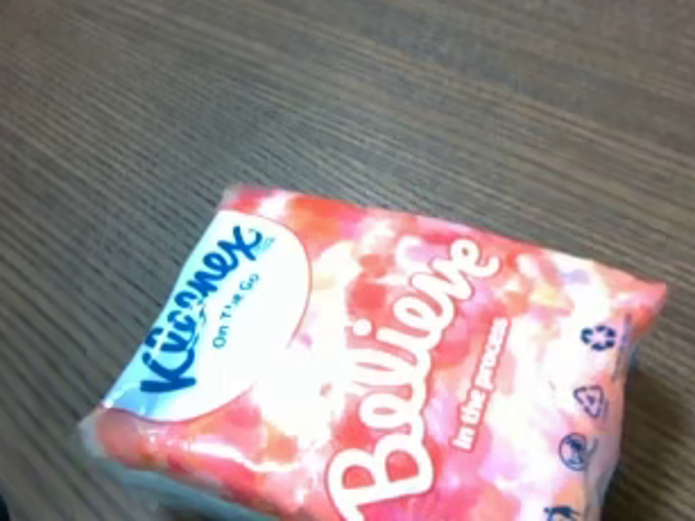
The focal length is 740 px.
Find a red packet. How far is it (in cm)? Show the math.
Pixel: (367, 386)
Edge pixels: (162, 314), (617, 460)
Size in pixels = sqrt((617 - 162)**2 + (460 - 314)**2) = 478 px
Actual size ~ 6.6 cm
Distance from the camera = focal length * actual size / size in pixels = 740 * 6.6 / 478 = 10.2 cm
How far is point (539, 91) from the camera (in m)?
0.171
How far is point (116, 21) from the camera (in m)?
0.206
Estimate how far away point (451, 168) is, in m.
0.161
